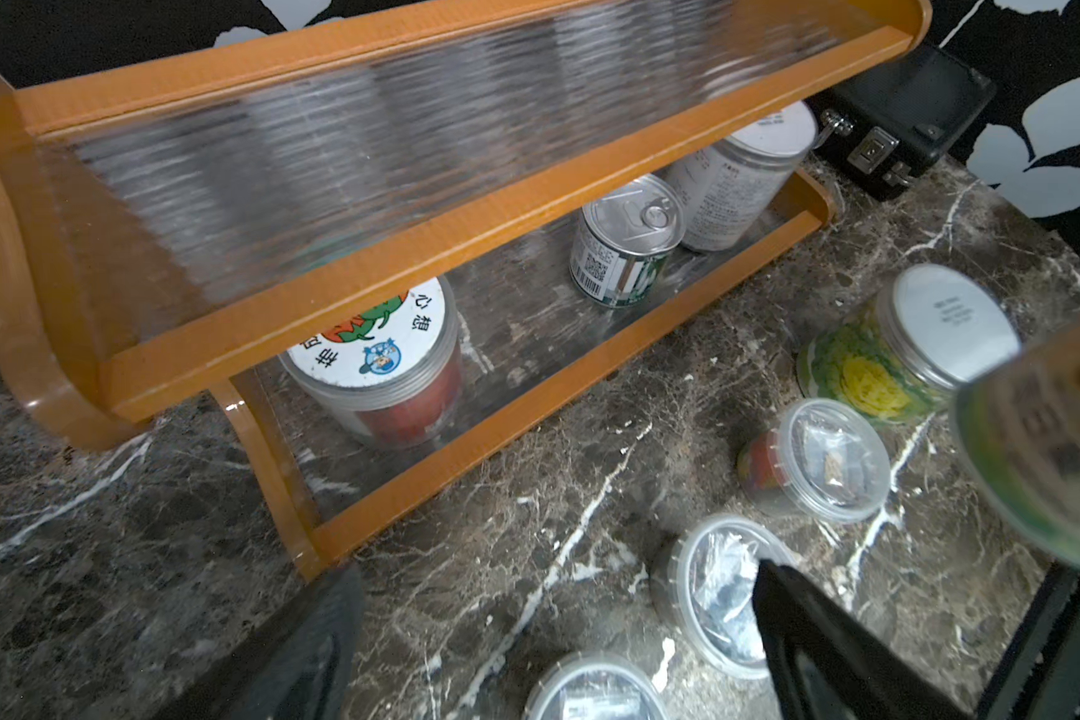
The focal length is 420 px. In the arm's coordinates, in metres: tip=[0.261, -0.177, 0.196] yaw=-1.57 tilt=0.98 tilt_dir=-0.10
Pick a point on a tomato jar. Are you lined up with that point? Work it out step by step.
Tomato jar: at (380, 366)
Going straight down, the gripper lands at: (517, 591)
Gap right in the image ≈ -0.071 m
Gap up in the image ≈ 0.083 m
Image right, in the arm's axes = (cos(yaw), sin(yaw)) = (cos(-1.57), sin(-1.57)) = (0.001, -1.000)
Image up, in the arm's axes = (-sin(yaw), cos(yaw)) = (1.000, 0.001)
Move = gap right × image right + gap up × image up = -0.071 × (0.001, -1.000) + 0.083 × (1.000, 0.001) = (0.083, 0.071) m
Goal = tip + move = (0.261, -0.177) + (0.083, 0.071) = (0.344, -0.106) m
Distance to move = √(0.083² + 0.071²) = 0.109 m
Lined up (within 0.02 m)? 0.109 ≥ 0.02, so no
